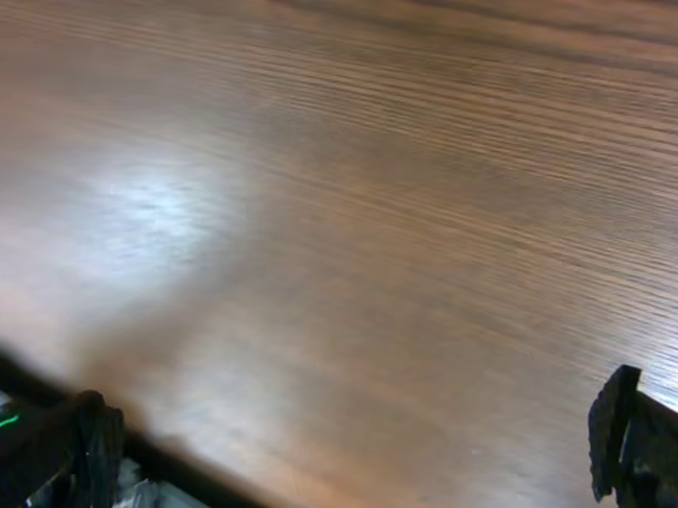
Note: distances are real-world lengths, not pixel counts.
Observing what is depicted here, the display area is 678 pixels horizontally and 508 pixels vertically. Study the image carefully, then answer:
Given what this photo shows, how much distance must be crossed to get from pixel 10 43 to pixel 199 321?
0.692 feet

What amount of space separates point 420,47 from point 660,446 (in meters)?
0.155

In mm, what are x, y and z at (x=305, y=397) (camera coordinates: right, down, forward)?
(-20, 86, 276)

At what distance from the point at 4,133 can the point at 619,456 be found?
0.390m

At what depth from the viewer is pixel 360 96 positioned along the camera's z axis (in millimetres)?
195

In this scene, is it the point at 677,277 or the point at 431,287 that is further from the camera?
the point at 431,287

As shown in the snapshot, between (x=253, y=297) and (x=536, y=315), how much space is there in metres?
0.151

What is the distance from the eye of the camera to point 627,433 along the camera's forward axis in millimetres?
74

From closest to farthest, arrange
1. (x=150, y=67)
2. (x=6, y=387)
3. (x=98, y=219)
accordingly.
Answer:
(x=150, y=67) → (x=98, y=219) → (x=6, y=387)

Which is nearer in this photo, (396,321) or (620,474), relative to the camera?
(620,474)

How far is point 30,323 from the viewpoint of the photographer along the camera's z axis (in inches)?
15.75

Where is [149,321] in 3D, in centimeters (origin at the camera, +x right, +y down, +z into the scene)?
(-13.4, 4.7, 32.1)

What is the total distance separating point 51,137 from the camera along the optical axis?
0.296 meters

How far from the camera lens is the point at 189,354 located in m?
0.313

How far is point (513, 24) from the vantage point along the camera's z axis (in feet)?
0.528

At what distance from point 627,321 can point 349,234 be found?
4.77 inches

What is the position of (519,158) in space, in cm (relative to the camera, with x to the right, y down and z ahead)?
(6.9, -3.6, 17.6)

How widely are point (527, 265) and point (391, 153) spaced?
0.074 m

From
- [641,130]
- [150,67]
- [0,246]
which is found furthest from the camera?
[0,246]

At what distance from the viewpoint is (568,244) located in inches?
7.05

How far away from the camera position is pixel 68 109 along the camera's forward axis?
0.916 ft

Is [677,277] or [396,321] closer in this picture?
[677,277]

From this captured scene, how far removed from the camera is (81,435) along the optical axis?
7.1 centimetres
